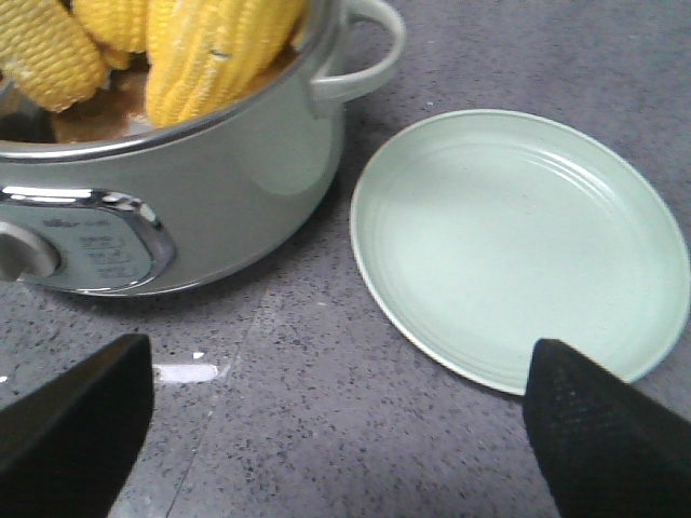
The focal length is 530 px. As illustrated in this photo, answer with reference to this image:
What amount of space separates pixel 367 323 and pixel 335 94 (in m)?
0.13

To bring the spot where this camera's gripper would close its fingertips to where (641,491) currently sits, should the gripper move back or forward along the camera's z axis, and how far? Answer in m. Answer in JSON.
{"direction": "back", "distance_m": 0.040}

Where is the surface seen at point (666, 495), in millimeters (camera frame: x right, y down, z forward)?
(44, 35, 75)

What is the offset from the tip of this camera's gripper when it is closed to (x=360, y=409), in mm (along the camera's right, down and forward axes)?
(7, 59, 166)

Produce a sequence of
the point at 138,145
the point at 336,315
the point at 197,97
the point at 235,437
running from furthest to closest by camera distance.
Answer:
1. the point at 336,315
2. the point at 235,437
3. the point at 197,97
4. the point at 138,145

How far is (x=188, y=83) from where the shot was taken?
25.0 centimetres

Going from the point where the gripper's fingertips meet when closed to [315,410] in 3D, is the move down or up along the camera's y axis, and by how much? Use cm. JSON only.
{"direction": "down", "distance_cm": 6.0}

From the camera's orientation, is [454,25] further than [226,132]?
Yes

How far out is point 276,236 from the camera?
29.6cm

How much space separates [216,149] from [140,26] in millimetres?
143

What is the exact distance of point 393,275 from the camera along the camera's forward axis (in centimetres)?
31.5

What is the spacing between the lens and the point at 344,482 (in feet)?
0.88

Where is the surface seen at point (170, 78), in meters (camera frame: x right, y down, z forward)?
(-0.083, -0.077, 0.254)

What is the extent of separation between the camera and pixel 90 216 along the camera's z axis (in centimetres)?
21.8

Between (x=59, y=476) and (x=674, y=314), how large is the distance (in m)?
0.30

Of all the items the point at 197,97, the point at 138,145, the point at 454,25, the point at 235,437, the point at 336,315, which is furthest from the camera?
the point at 454,25

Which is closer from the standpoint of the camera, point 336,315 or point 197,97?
point 197,97

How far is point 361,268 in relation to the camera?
30.0cm

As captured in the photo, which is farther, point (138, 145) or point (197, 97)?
point (197, 97)

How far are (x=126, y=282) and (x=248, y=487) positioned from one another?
0.383 ft

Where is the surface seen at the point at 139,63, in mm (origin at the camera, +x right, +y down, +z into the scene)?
(-128, -112, 336)

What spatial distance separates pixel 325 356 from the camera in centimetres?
30.1

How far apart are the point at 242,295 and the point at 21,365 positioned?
0.12m

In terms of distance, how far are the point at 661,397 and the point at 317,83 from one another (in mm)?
249

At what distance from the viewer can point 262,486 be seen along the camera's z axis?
0.27 meters

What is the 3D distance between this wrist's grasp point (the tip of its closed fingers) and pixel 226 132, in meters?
0.13

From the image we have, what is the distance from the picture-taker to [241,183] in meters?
0.24
